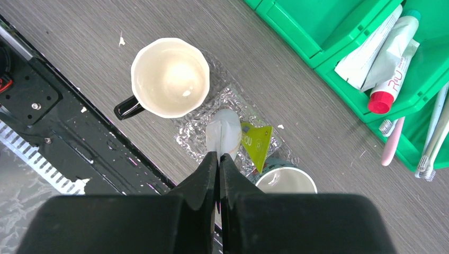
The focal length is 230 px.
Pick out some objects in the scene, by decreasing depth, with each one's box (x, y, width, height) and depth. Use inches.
white mug: [255, 167, 62, 27]; 14.5 in
green plastic bin: [247, 0, 150, 68]; 14.0 in
white mug: [114, 38, 96, 82]; 13.2 in
toothbrush: [415, 83, 34, 99]; 13.1 in
toothbrush: [418, 104, 31, 72]; 13.0 in
toothpaste tube: [335, 5, 67, 84]; 12.6 in
toothbrush: [379, 119, 19, 19]; 12.6 in
toothbrush: [381, 117, 24, 49]; 12.4 in
green plastic bin: [315, 0, 134, 123]; 12.2 in
toothpaste tube: [368, 40, 51, 74]; 12.1 in
toothpaste tube: [362, 10, 59, 82]; 11.8 in
clear plastic wrap: [173, 50, 125, 127]; 10.9 in
yellow-green plastic piece: [241, 122, 32, 51]; 9.6 in

